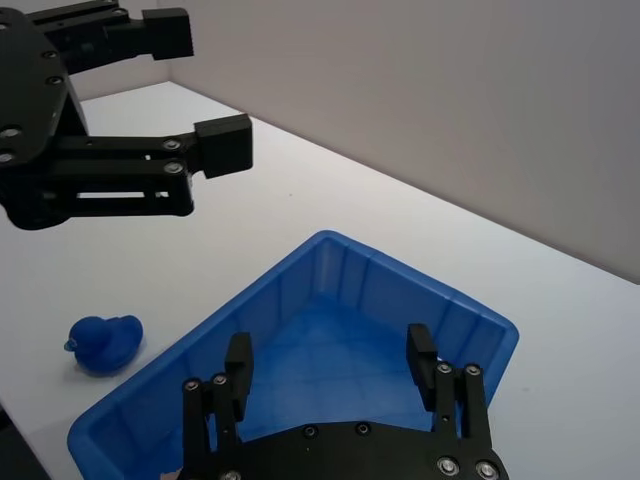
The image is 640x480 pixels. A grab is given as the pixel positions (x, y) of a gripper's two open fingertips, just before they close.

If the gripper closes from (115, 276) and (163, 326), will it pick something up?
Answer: No

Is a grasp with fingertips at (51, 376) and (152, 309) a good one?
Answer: Yes

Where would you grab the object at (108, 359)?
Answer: [[66, 382], [145, 311]]

